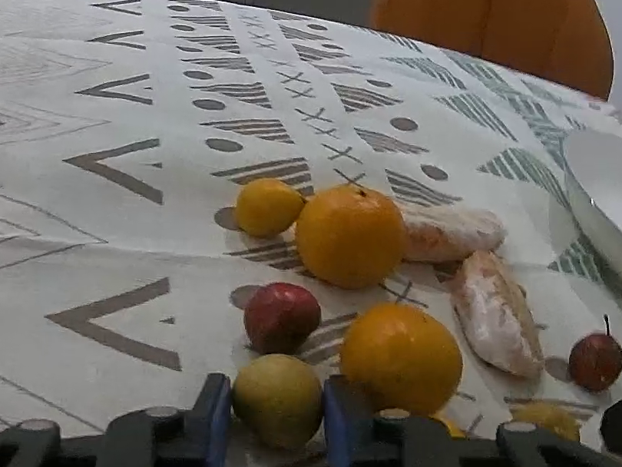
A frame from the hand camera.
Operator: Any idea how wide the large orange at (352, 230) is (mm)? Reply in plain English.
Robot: The width of the large orange at (352, 230) is 43 millimetres.
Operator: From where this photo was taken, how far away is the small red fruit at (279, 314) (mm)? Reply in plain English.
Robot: The camera sees the small red fruit at (279, 314) at a depth of 181 millimetres.
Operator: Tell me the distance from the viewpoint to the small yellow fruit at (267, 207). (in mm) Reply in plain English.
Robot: The distance between the lens and the small yellow fruit at (267, 207) is 229 millimetres.
